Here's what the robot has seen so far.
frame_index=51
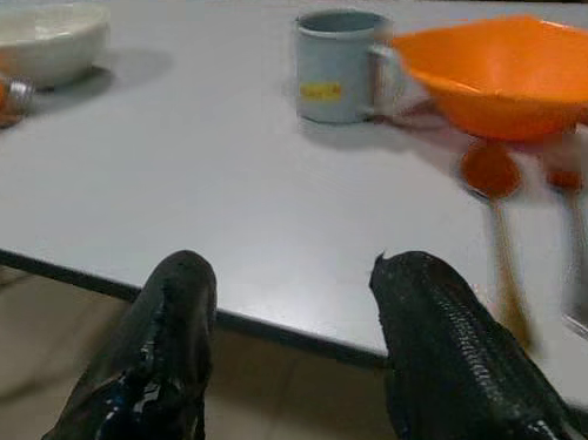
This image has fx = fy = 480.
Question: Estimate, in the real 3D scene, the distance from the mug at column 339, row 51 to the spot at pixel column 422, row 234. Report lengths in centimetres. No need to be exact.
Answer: 17

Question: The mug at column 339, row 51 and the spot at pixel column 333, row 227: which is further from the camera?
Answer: mug at column 339, row 51

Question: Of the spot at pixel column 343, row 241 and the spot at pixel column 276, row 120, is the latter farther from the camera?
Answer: Yes.

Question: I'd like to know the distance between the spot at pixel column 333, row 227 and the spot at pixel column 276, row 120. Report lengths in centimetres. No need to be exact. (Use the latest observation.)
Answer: 16

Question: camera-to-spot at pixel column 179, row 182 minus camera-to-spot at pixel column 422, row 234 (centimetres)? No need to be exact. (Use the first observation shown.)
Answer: 5

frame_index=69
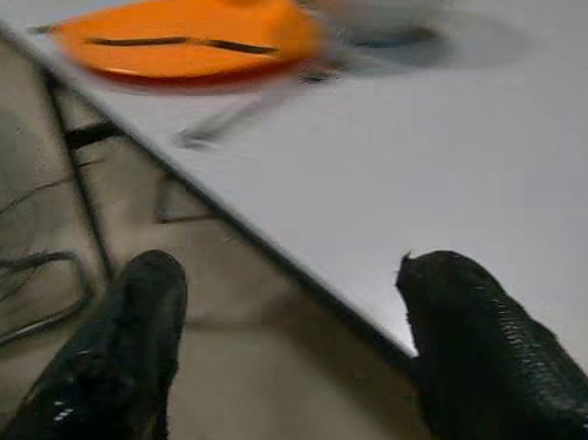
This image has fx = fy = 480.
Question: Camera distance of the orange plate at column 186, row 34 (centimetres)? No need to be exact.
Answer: 44

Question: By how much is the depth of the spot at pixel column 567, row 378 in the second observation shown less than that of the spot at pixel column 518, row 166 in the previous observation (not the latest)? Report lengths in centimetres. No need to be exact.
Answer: 30

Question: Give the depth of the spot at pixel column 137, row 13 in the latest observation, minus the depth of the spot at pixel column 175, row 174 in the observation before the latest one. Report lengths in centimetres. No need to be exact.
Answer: 10

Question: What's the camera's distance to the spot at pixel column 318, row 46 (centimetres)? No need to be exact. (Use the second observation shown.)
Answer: 40

